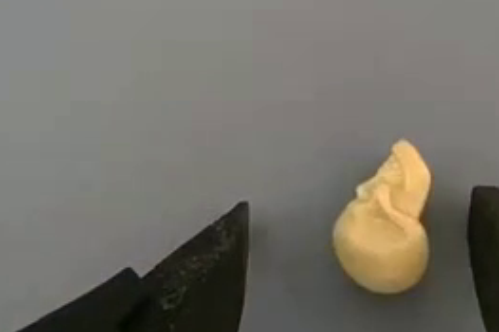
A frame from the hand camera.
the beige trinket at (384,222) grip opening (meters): 0.014
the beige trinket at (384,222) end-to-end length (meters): 0.021
